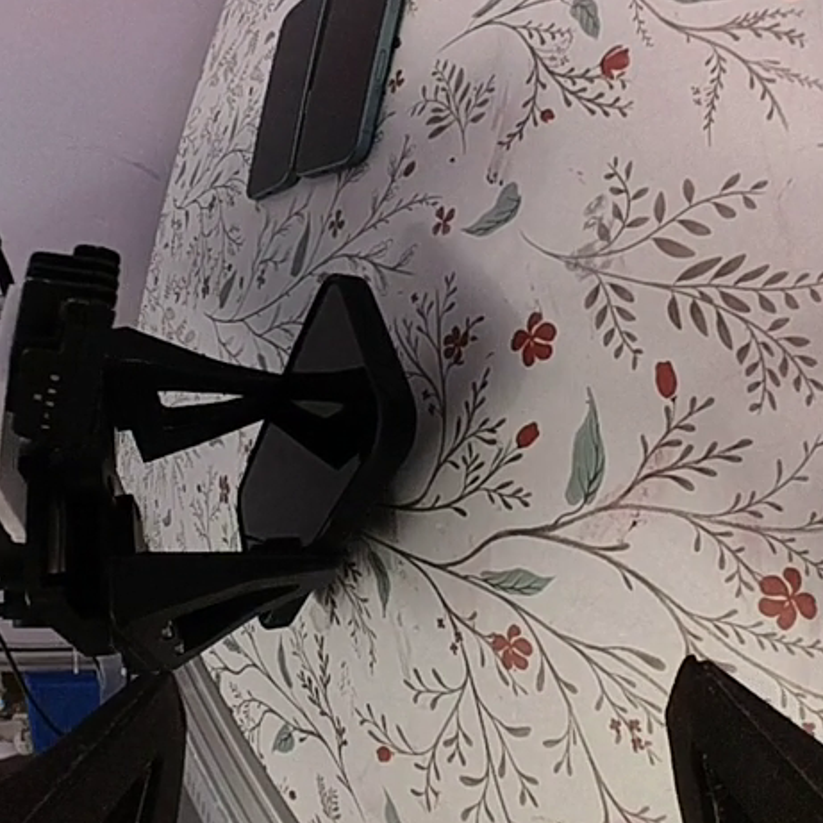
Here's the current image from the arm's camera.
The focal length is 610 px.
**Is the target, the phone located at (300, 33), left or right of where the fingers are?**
Left

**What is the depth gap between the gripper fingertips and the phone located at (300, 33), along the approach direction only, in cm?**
34.5 centimeters

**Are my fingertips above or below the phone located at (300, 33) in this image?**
Below

